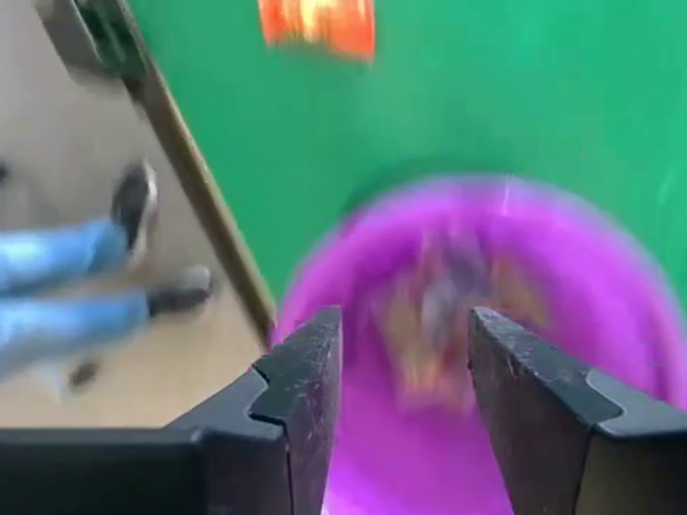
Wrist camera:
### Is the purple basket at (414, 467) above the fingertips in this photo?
no

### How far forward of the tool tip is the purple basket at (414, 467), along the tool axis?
9.0 cm

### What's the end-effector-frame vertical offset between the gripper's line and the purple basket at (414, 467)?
down 13.1 cm

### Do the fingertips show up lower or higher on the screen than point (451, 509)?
higher

